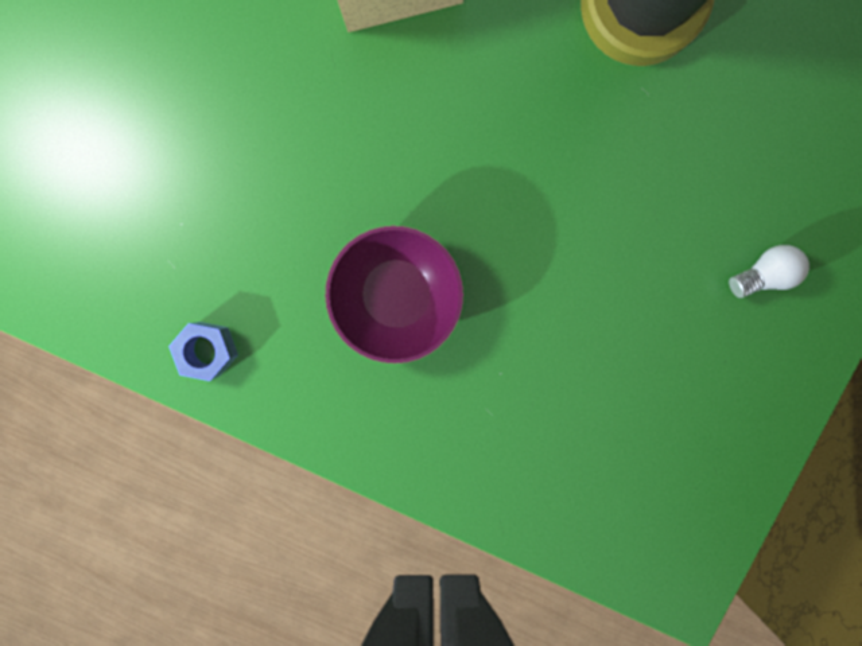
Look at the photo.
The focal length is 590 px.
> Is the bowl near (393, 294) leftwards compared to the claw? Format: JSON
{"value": true}
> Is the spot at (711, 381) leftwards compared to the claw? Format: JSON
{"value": false}
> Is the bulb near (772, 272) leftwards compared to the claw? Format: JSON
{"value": false}
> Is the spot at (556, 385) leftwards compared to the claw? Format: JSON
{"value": false}
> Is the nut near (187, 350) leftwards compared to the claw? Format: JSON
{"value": true}
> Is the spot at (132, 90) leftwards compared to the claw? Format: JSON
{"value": true}
